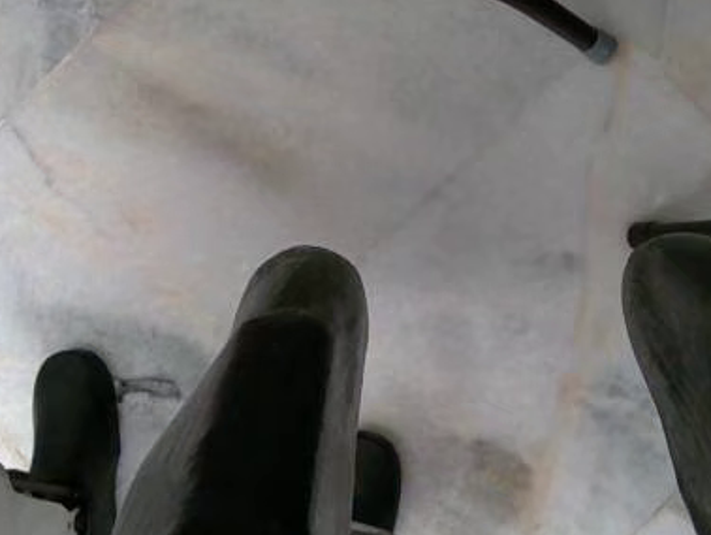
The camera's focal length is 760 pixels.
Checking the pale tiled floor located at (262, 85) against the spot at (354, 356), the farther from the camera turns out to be the pale tiled floor located at (262, 85).
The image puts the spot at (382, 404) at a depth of 65.4 cm.
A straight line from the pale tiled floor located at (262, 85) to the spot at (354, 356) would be 60.8 cm long.
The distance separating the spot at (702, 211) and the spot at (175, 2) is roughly 50.0 cm.
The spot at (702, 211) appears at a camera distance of 63.0 cm.
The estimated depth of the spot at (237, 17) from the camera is 67.8 cm.
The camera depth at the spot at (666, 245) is 9.8 cm.
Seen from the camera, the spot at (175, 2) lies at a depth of 68.5 cm.
